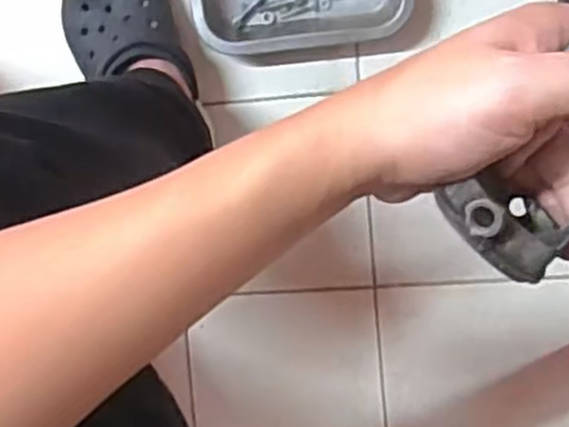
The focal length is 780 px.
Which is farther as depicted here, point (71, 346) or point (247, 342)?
point (247, 342)

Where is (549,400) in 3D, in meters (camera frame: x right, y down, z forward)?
(0.271, 0.186, 0.838)

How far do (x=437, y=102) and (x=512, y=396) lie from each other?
2.174 feet

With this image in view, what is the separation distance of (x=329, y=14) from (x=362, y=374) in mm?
375

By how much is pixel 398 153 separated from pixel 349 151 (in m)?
0.017

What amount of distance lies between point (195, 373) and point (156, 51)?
13.85 inches

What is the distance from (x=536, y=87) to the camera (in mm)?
238

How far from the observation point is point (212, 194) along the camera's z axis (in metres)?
0.264

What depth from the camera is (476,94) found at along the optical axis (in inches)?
9.60

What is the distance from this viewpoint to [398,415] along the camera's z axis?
854mm

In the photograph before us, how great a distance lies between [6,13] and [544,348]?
25.76 inches

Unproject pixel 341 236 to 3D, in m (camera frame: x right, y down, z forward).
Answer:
(0.058, 0.021, 0.807)

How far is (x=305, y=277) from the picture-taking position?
82.6 cm

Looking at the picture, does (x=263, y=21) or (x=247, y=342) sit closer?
(x=263, y=21)

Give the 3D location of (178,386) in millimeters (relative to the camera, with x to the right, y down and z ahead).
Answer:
(-111, 178, 852)

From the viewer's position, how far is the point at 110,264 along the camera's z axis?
25.4cm

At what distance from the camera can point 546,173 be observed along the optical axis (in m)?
0.299

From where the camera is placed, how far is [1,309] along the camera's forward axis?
0.246 metres

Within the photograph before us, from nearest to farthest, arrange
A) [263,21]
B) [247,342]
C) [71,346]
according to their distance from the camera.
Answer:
[71,346], [263,21], [247,342]

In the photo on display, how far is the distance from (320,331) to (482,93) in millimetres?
619

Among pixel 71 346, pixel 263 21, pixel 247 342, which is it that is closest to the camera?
pixel 71 346

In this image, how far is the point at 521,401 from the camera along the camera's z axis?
33.27 inches
